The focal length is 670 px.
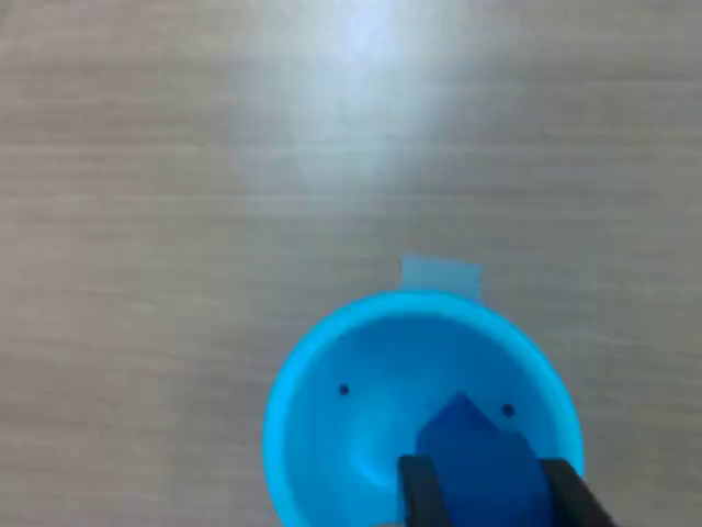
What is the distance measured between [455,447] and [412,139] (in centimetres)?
15.1

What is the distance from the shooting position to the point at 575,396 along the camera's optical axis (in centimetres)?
27.4

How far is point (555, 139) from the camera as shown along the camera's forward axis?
27.0 centimetres

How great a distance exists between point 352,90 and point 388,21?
0.031m

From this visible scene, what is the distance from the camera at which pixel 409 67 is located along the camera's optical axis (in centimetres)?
27.7

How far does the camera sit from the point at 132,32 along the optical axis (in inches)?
11.57

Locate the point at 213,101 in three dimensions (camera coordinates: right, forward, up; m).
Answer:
(-0.059, 0.290, 0.071)

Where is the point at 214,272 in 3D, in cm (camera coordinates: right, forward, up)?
(-6.0, 29.5, -0.3)

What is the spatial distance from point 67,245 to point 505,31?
210 mm

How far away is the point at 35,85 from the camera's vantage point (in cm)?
30.2

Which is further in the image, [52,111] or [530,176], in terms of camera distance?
[52,111]

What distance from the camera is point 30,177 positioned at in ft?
1.000

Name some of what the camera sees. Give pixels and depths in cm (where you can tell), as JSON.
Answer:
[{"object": "blue bin", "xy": [318, 372]}, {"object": "cube", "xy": [471, 440], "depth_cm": 16.5}]

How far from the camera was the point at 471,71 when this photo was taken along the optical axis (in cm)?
27.4

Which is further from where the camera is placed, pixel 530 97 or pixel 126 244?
pixel 126 244

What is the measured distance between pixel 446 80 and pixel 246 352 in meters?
0.144

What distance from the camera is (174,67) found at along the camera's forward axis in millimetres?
292

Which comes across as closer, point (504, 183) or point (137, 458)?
point (504, 183)
